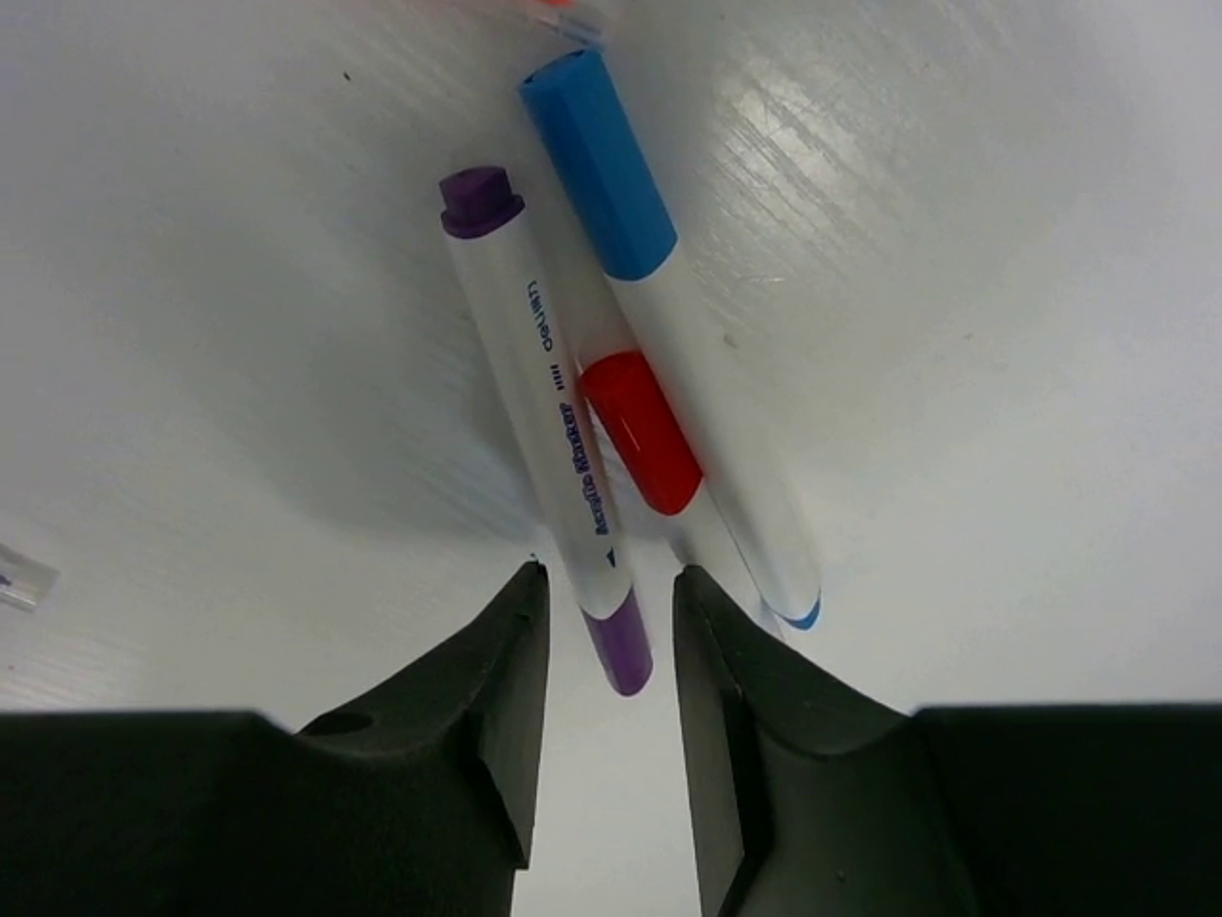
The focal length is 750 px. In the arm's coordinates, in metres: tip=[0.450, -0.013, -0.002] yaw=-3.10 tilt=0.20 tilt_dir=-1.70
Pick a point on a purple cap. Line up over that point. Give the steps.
Purple cap: at (482, 201)
Going straight down, the gripper lands at: (610, 577)
Gap right in the image: about -0.018 m
Gap up in the image: about 0.073 m
Image right, in the arm's axes = (cos(yaw), sin(yaw)) = (cos(-3.10), sin(-3.10)) = (-0.999, -0.042)
Image up, in the arm's axes = (-sin(yaw), cos(yaw)) = (0.042, -0.999)
Move = gap right * image right + gap up * image up = -0.018 * (-0.999, -0.042) + 0.073 * (0.042, -0.999) = (0.021, -0.072) m
Goal = tip + move = (0.450, -0.013) + (0.021, -0.072) = (0.471, -0.085) m
Distance to move = sqrt(0.021^2 + (-0.072)^2) = 0.075 m
Lined up before moving (within 0.02 m)? 0.075 >= 0.02, so no
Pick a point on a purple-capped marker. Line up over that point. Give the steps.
Purple-capped marker: at (493, 253)
Going straight down, the gripper lands at: (610, 577)
Gap right in the image: about -0.016 m
Gap up in the image: about 0.066 m
Image right, in the arm's axes = (cos(yaw), sin(yaw)) = (cos(-3.10), sin(-3.10)) = (-0.999, -0.042)
Image up, in the arm's axes = (-sin(yaw), cos(yaw)) = (0.042, -0.999)
Move = gap right * image right + gap up * image up = -0.016 * (-0.999, -0.042) + 0.066 * (0.042, -0.999) = (0.019, -0.065) m
Goal = tip + move = (0.450, -0.013) + (0.019, -0.065) = (0.469, -0.078) m
Distance to move = sqrt(0.019^2 + (-0.065)^2) = 0.068 m
Lined up before moving (within 0.02 m)? 0.068 >= 0.02, so no
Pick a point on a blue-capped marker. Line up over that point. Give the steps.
Blue-capped marker: at (569, 96)
Going straight down, the gripper lands at: (610, 577)
Gap right in the image: about -0.004 m
Gap up in the image: about 0.086 m
Image right, in the arm's axes = (cos(yaw), sin(yaw)) = (cos(-3.10), sin(-3.10)) = (-0.999, -0.042)
Image up, in the arm's axes = (-sin(yaw), cos(yaw)) = (0.042, -0.999)
Move = gap right * image right + gap up * image up = -0.004 * (-0.999, -0.042) + 0.086 * (0.042, -0.999) = (0.008, -0.086) m
Goal = tip + move = (0.450, -0.013) + (0.008, -0.086) = (0.458, -0.099) m
Distance to move = sqrt(0.008^2 + (-0.086)^2) = 0.086 m
Lined up before moving (within 0.02 m)? 0.086 >= 0.02, so no
